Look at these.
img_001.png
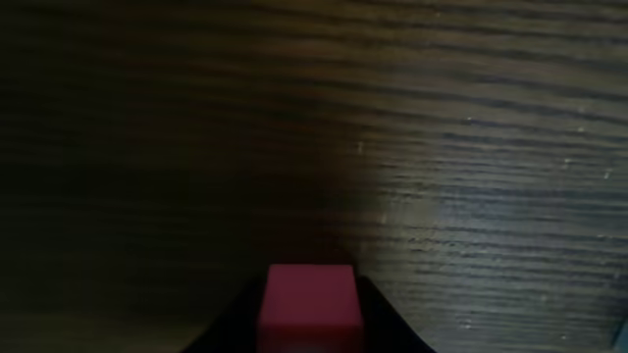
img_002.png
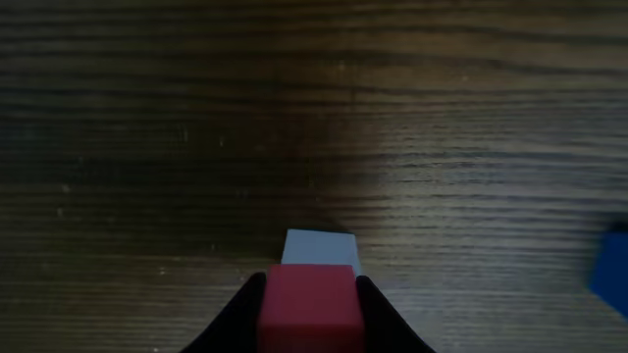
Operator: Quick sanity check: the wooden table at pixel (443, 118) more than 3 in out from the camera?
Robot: Yes.
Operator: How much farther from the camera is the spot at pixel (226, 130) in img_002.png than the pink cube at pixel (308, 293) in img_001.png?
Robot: 1.2 in.
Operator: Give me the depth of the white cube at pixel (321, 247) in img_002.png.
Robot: Roughly 4.5 in.
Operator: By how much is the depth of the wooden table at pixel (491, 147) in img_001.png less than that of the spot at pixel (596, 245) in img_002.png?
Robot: 1.2 in.
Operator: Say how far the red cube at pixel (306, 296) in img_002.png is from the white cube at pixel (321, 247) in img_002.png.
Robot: Roughly 1.3 in.
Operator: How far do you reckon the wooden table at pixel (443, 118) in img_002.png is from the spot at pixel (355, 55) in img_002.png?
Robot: Roughly 1.5 in.
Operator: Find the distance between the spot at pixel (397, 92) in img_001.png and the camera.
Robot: Roughly 3.5 in.
